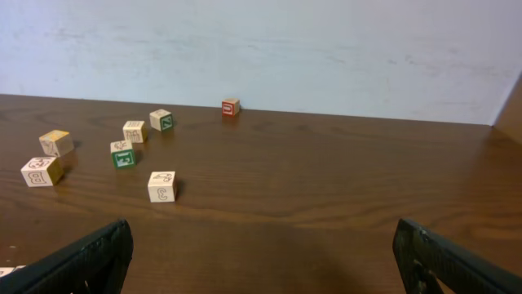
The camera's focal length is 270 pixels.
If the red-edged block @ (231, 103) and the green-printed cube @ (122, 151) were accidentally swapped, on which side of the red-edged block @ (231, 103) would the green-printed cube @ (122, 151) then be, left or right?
right
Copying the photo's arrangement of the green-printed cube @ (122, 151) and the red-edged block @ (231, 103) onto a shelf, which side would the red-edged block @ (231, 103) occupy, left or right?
right
